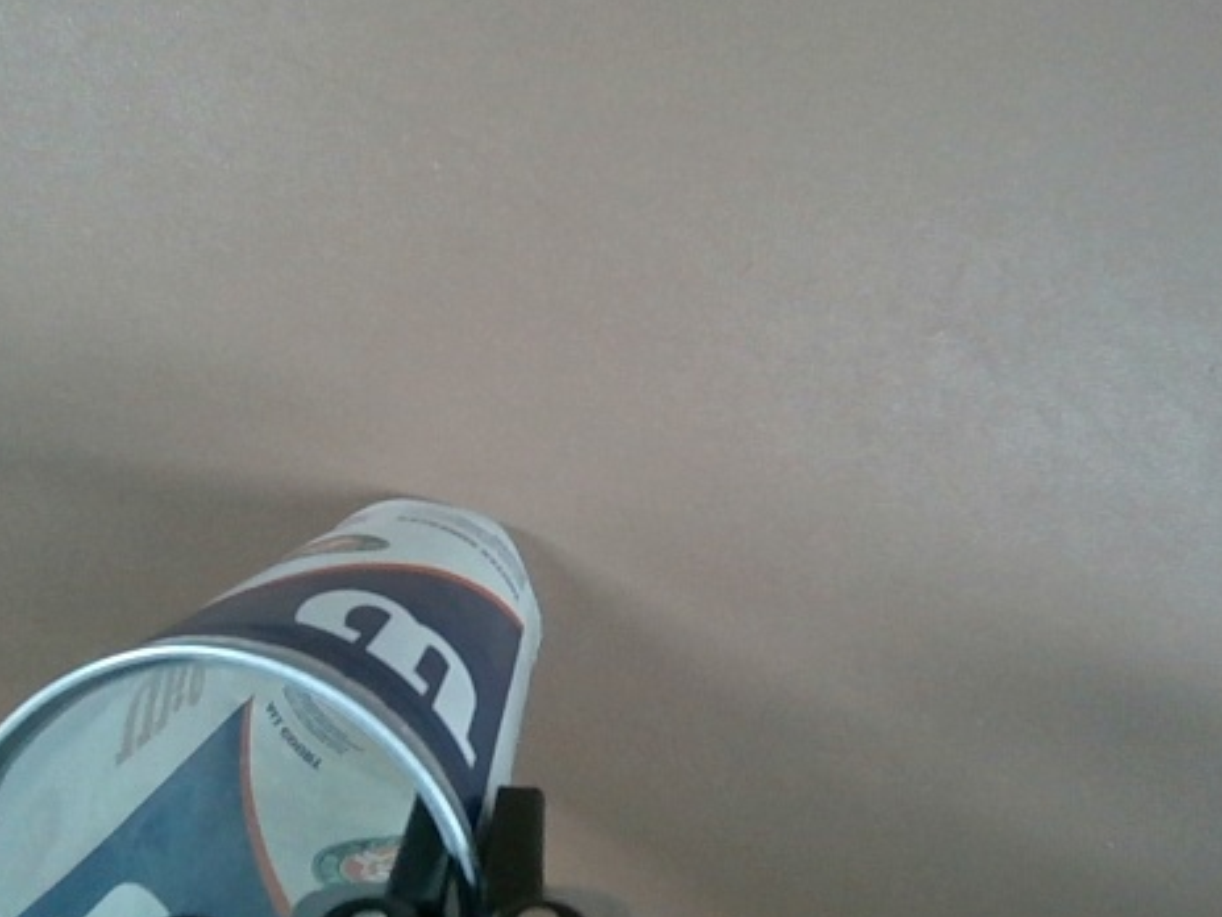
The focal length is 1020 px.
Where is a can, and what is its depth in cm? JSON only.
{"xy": [233, 768], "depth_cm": 19.8}
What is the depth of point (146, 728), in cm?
18.1
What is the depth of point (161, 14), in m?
0.316
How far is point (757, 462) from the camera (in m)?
0.333
